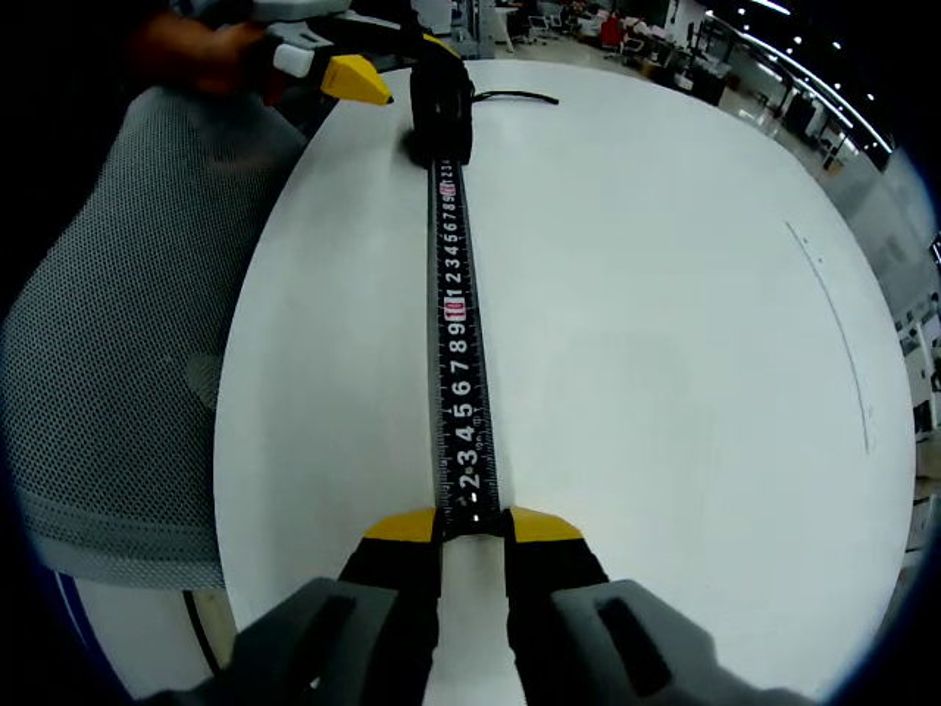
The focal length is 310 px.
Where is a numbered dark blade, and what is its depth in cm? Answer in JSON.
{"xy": [468, 496], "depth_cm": 11.3}
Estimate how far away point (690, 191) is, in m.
0.212
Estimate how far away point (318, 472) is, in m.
0.135
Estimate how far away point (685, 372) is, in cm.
15.0
